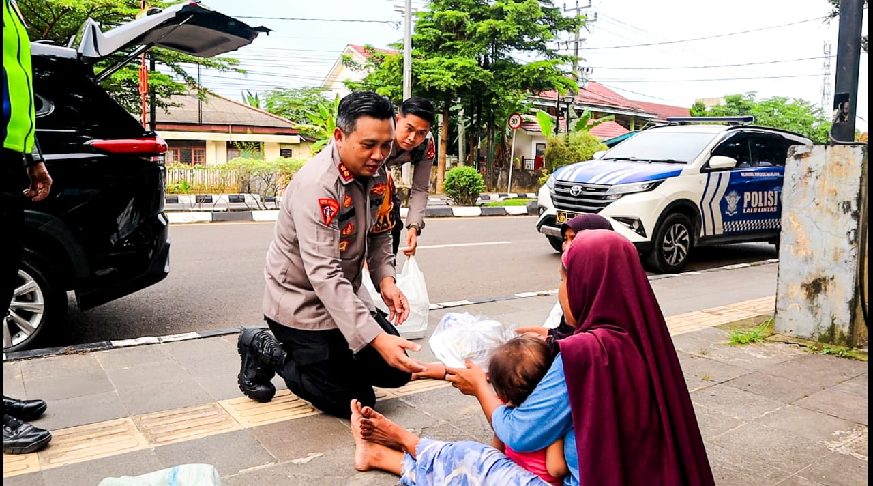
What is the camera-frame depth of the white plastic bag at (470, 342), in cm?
291.2
